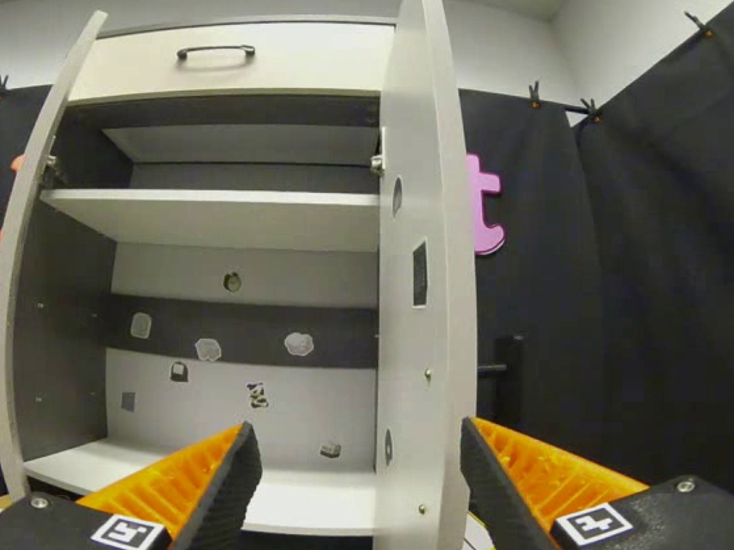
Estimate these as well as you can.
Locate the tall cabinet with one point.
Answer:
<218, 276>
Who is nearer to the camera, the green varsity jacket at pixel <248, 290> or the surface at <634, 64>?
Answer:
There isn't a green varsity jacket in this view.
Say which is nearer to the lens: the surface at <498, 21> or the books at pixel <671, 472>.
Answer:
This photo doesn't show any books.
